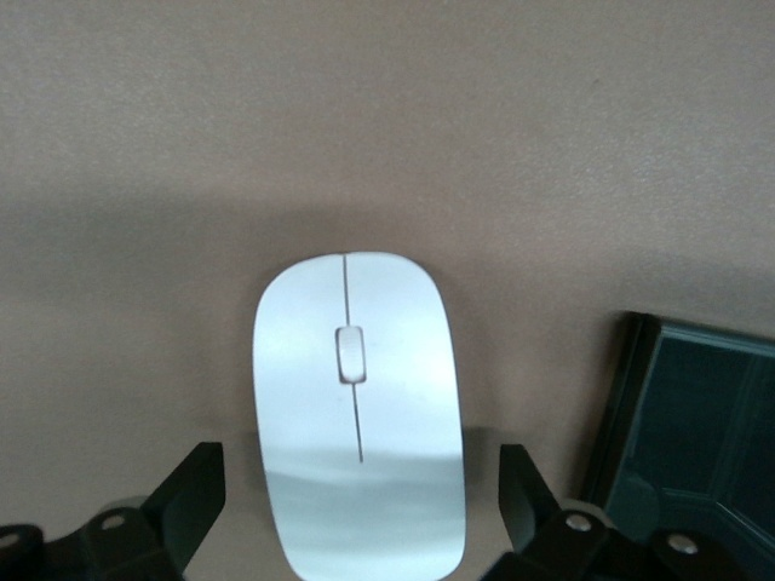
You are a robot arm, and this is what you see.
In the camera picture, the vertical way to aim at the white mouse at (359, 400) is up.
